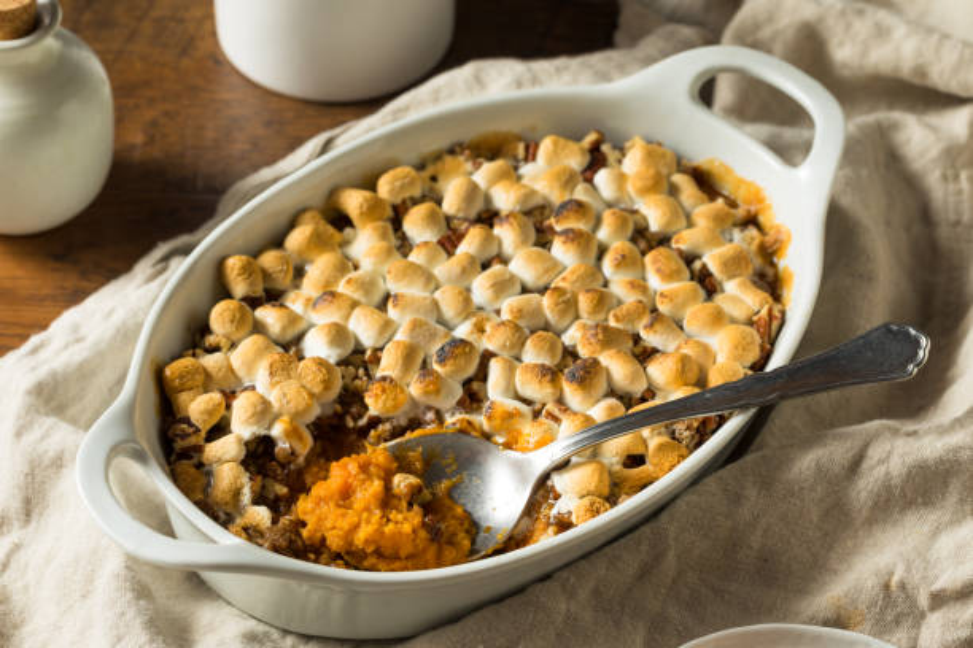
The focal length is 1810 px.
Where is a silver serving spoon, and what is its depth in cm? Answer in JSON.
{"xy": [525, 472], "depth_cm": 64.5}
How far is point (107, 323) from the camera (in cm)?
72.5
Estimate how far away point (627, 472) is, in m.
0.650
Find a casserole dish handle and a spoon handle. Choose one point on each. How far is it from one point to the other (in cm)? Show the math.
Casserole dish handle: at (143, 536), depth ≈ 57.3 cm
Spoon handle: at (770, 385), depth ≈ 65.3 cm
Offset in the image plane ≈ 21.5 cm
Depth offset = 65.3 - 57.3 = 8.0 cm
Distance = √(offset in the image plane² + depth offset²) = √(21.5² + 8.0²) = 22.9 cm
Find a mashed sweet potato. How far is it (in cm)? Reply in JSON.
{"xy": [382, 518], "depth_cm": 62.2}
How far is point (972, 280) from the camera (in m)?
0.766
